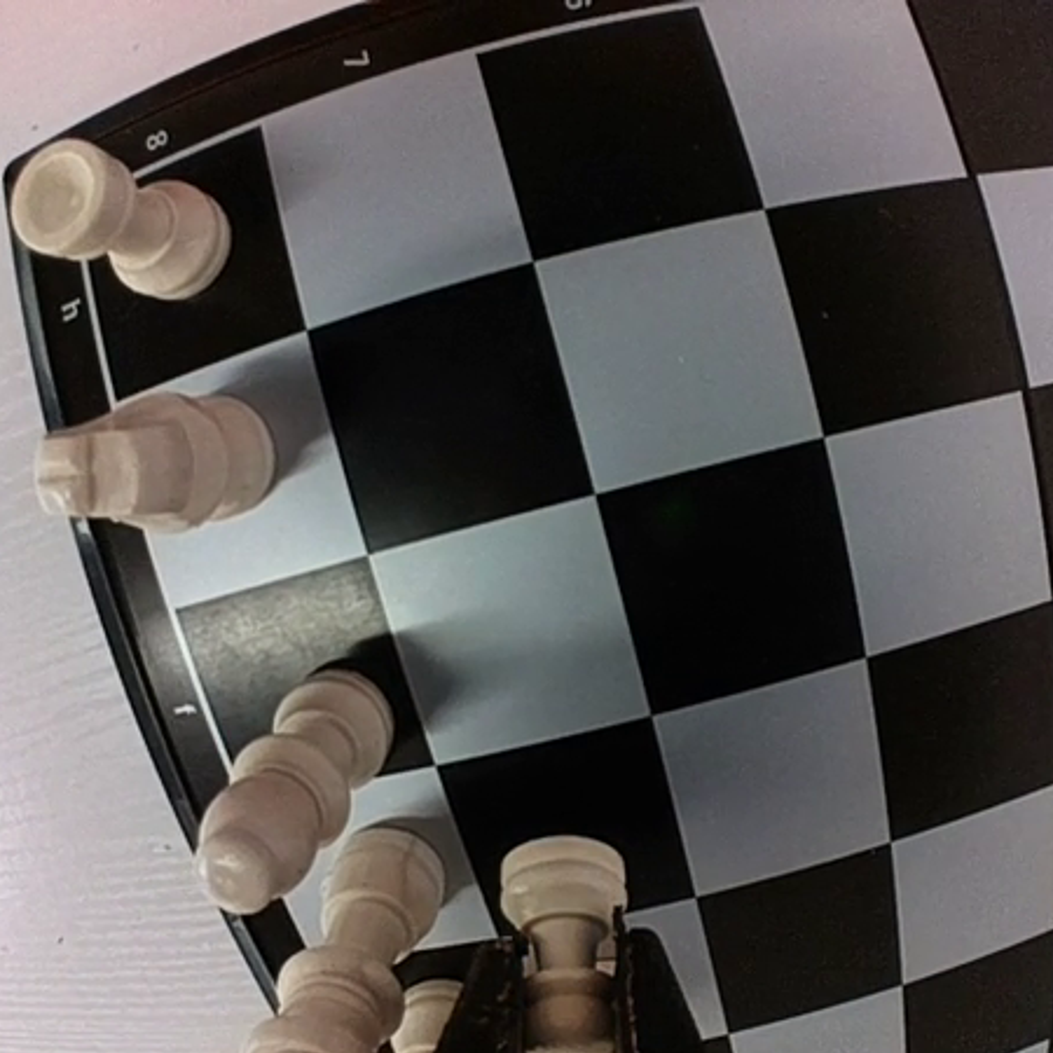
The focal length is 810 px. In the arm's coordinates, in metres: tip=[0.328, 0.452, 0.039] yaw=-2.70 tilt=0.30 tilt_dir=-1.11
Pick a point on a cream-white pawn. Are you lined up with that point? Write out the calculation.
Cream-white pawn: at (80, 209)
Spot straight below the gripper: (565, 971)
Offset right in the picture ≈ -0.050 m
Offset up in the picture ≈ 0.093 m
Picture right, in the arm's axes = (cos(yaw), sin(yaw)) = (cos(-2.70), sin(-2.70)) = (-0.904, -0.427)
Picture up, in the arm's axes = (-sin(yaw), cos(yaw)) = (0.427, -0.904)
Move = offset right * picture right + offset up * picture up = -0.050 * (-0.904, -0.427) + 0.093 * (0.427, -0.904) = (0.085, -0.063) m
New position = tip + move = (0.328, 0.452) + (0.085, -0.063) = (0.413, 0.389) m
Distance to move = sqrt(0.085^2 + (-0.063)^2) = 0.106 m
Lined up (within 0.02 m)? 0.106 >= 0.02, so no
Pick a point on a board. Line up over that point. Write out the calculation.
Board: at (787, 398)
Spot straight below the gripper: (565, 971)
Offset right in the picture ≈ 0.030 m
Offset up in the picture ≈ 0.071 m
Picture right, in the arm's axes = (cos(yaw), sin(yaw)) = (cos(-2.70), sin(-2.70)) = (-0.904, -0.427)
Picture up, in the arm's axes = (-sin(yaw), cos(yaw)) = (0.427, -0.904)
Move = offset right * picture right + offset up * picture up = 0.030 * (-0.904, -0.427) + 0.071 * (0.427, -0.904) = (0.003, -0.077) m
New position = tip + move = (0.328, 0.452) + (0.003, -0.077) = (0.331, 0.375) m
Distance to move = sqrt(0.003^2 + (-0.077)^2) = 0.077 m
Lined up already (within 0.02 m)? 0.077 >= 0.02, so no
